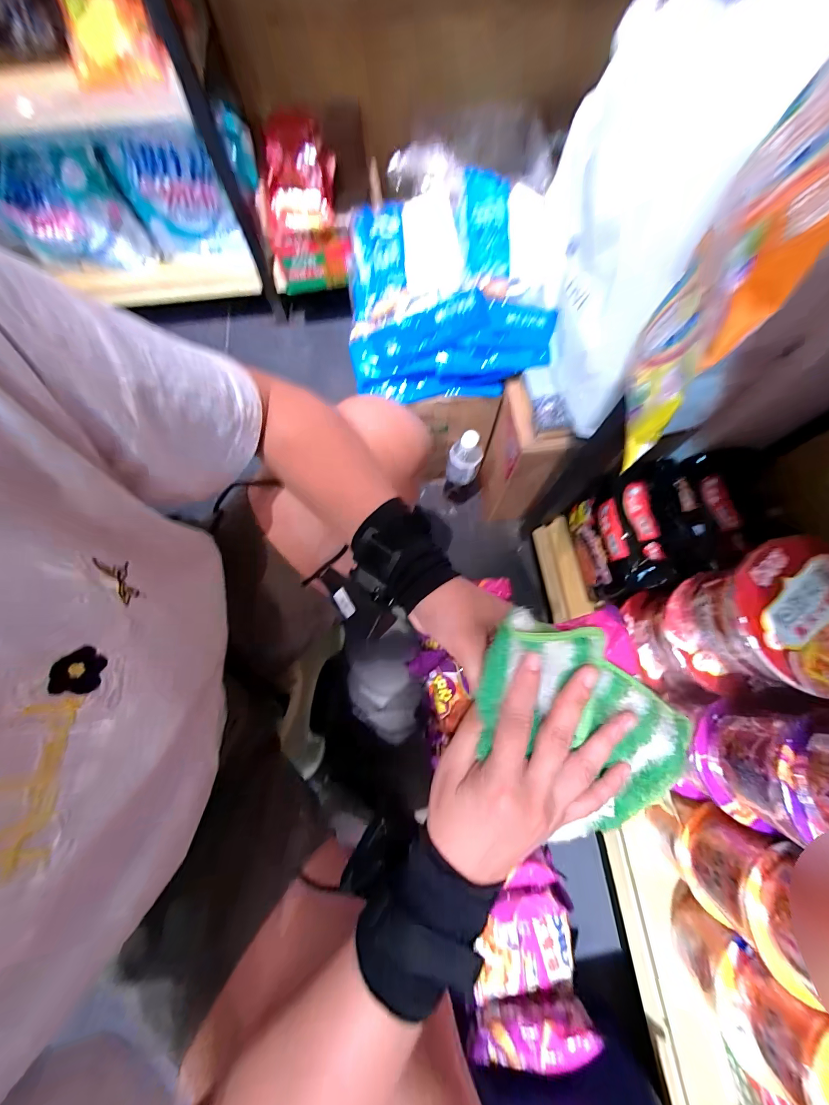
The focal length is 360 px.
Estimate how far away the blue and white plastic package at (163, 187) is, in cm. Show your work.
Opposite edges: (98, 142), (245, 248)
Real span ~ 40.9 cm
Span in the image = sqrt((245 - 98)**2 + (248 - 142)**2) = 181 px
Distance from the camera = focal length * real span / span in the image = 360 * 40.9 / 181 = 81.3 cm
